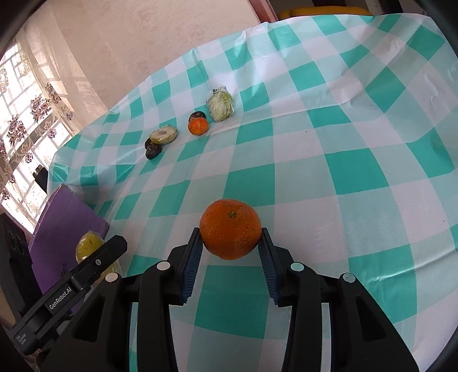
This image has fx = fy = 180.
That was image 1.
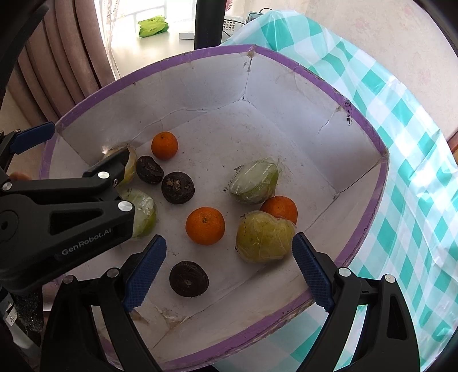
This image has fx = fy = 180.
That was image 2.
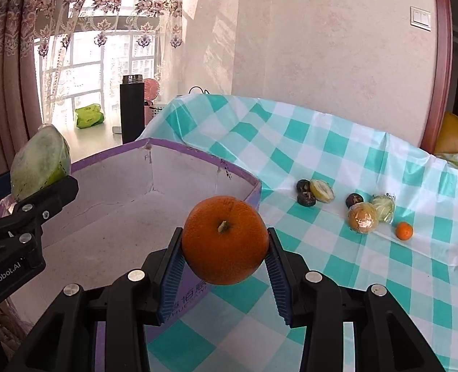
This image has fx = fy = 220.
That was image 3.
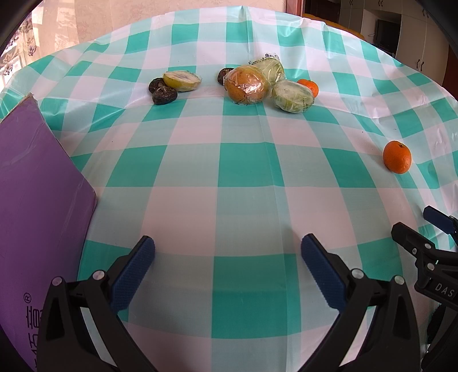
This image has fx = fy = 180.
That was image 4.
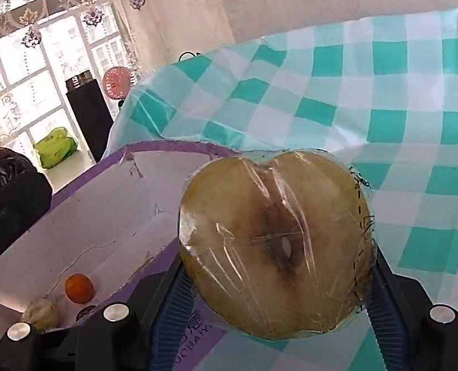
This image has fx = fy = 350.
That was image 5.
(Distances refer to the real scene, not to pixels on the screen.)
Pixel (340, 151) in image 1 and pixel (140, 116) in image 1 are fifty centimetres apart.
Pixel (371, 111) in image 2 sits thirty-one centimetres from the camera.
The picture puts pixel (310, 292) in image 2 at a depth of eight centimetres.
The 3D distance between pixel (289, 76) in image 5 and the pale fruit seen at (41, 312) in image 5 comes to fifty-two centimetres.
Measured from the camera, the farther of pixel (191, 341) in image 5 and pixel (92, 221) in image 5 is pixel (92, 221) in image 5.
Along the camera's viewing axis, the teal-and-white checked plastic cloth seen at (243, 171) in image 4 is fifteen centimetres out.
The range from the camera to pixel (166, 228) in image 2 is twenty centimetres.
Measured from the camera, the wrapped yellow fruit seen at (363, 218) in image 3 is thirty-six centimetres away.
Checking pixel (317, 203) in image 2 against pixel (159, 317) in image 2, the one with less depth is pixel (159, 317) in image 2.
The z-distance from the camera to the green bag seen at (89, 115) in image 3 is seventy-eight centimetres.
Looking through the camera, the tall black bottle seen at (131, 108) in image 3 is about fifty centimetres away.
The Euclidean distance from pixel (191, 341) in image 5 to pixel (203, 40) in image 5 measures ninety-four centimetres.
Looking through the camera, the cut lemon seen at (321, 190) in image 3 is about forty-six centimetres away.
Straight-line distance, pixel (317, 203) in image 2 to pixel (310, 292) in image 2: seventeen centimetres.
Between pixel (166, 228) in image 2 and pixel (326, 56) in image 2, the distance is forty-four centimetres.
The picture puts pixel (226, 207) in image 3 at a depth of ten centimetres.
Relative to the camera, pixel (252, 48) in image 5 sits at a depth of sixty-one centimetres.
